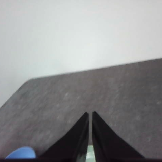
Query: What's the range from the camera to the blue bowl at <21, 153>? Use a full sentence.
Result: The blue bowl at <21, 153> lies at roughly 502 millimeters from the camera.
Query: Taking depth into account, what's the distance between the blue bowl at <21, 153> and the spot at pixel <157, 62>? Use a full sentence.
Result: The direct distance between the blue bowl at <21, 153> and the spot at pixel <157, 62> works out to 639 millimeters.
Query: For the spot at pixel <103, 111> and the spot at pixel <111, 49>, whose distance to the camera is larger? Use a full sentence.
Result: As for the spot at pixel <103, 111> and the spot at pixel <111, 49>, the farther away is the spot at pixel <111, 49>.
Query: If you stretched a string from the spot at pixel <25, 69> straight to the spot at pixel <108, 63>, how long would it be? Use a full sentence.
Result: The distance from the spot at pixel <25, 69> to the spot at pixel <108, 63> is 574 millimeters.
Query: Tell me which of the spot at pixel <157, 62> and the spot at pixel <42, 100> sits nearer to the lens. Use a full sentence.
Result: The nearer to the camera, of the spot at pixel <157, 62> and the spot at pixel <42, 100>, is the spot at pixel <157, 62>.
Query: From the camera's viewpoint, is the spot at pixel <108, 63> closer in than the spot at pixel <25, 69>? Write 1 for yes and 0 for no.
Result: 1
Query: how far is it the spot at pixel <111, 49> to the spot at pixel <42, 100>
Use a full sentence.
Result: In the real scene, the spot at pixel <111, 49> and the spot at pixel <42, 100> are separated by 433 millimeters, point to point.
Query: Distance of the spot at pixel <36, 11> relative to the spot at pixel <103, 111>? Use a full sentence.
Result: Between the spot at pixel <103, 111> and the spot at pixel <36, 11>, the distance is 579 millimeters.
